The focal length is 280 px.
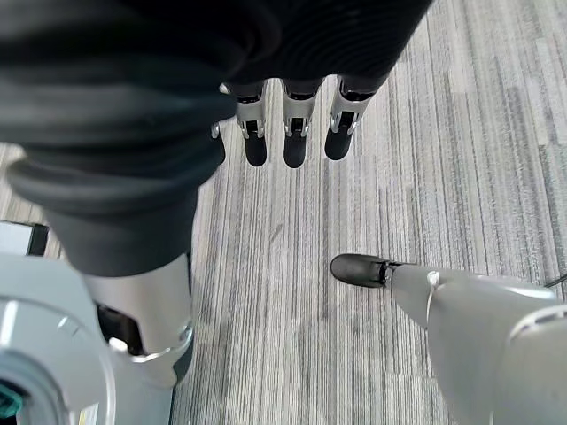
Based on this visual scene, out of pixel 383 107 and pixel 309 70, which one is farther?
pixel 383 107

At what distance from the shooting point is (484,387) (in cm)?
17.5

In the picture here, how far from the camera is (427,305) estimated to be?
0.979ft

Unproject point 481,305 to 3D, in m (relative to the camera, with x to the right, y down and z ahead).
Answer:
(0.152, 0.058, 0.202)

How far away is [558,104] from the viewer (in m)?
0.58

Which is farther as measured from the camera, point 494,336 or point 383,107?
point 383,107

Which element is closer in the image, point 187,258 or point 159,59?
point 159,59

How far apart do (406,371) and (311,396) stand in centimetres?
19.3

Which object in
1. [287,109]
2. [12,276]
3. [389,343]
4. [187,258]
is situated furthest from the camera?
[389,343]

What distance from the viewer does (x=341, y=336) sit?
1.893 ft

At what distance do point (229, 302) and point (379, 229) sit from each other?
1.215ft

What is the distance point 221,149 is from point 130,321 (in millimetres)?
49

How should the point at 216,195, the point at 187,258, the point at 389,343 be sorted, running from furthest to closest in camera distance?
the point at 216,195 > the point at 389,343 > the point at 187,258

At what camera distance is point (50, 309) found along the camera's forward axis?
37.9 cm

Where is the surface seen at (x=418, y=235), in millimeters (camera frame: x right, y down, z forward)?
(309, 20, 583)

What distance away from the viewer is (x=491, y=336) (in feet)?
0.59

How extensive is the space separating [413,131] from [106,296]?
704 millimetres

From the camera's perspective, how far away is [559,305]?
6.24 inches

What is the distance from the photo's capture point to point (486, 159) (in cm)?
58.7

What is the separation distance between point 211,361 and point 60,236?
649mm

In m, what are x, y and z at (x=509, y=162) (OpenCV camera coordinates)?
(0.496, -0.130, 0.578)

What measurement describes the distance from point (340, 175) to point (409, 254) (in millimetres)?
223

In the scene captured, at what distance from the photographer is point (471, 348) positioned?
0.20 metres
